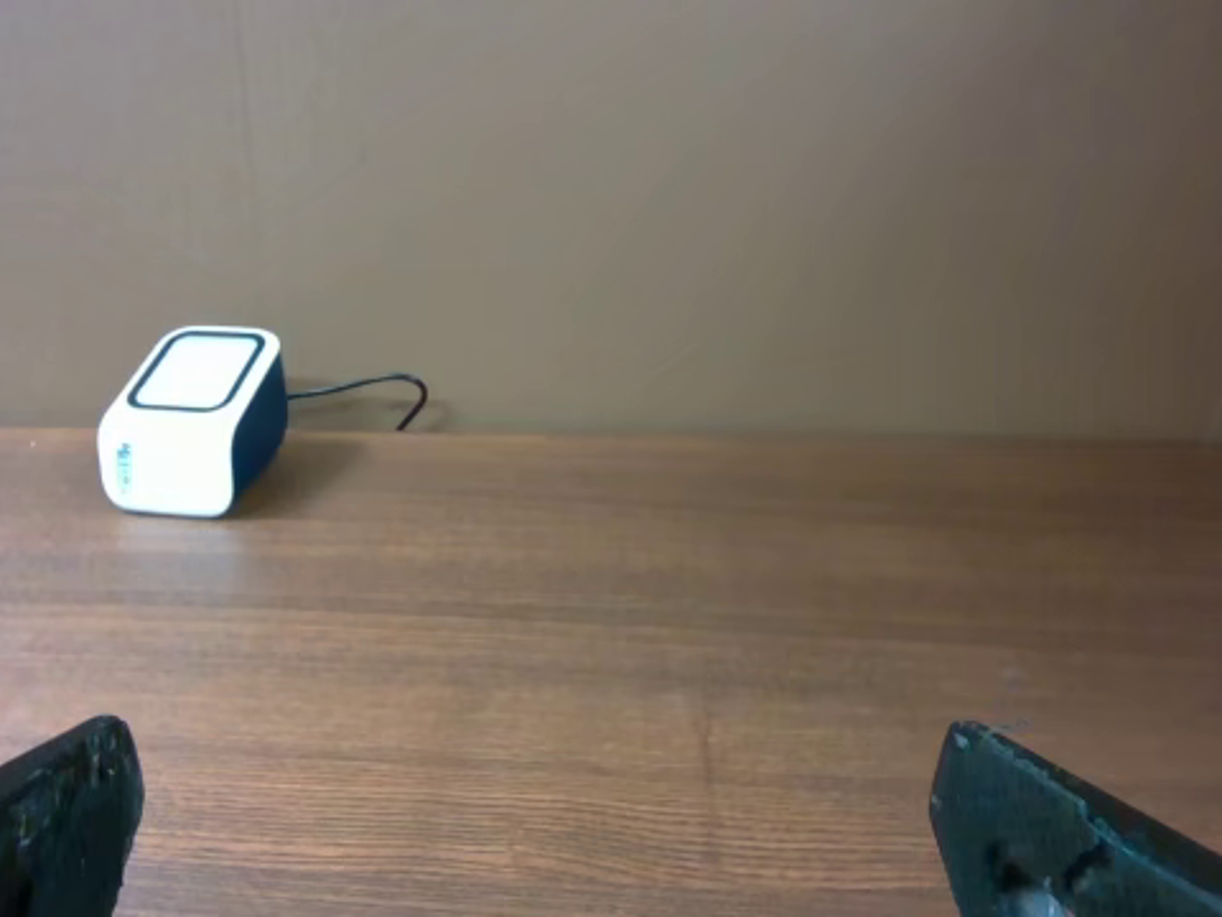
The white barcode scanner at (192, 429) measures 112 mm across.
